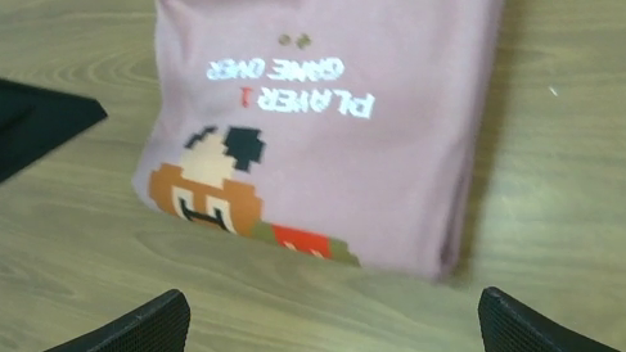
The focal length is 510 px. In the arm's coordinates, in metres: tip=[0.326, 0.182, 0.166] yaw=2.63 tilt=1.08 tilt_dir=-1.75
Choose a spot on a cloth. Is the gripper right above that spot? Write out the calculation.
Cloth: pixel (325, 50)
Going straight down, the gripper lands at: (483, 294)
Offset right in the picture ≈ -0.078 m
Offset up in the picture ≈ 0.147 m
Picture right, in the arm's axes = (cos(yaw), sin(yaw)) = (cos(2.63), sin(2.63)) = (-0.872, 0.490)
Picture up, in the arm's axes = (-sin(yaw), cos(yaw)) = (-0.490, -0.872)
Move = offset right × picture right + offset up × picture up = -0.078 × (-0.872, 0.490) + 0.147 × (-0.490, -0.872) = (-0.004, -0.166) m
Target = tip + move = (0.326, 0.182) + (-0.004, -0.166) = (0.322, 0.016) m
Length of the move = √((-0.004)² + (-0.166)²) = 0.166 m
Lined up (within 0.02 m)? 0.166 ≥ 0.02, so no
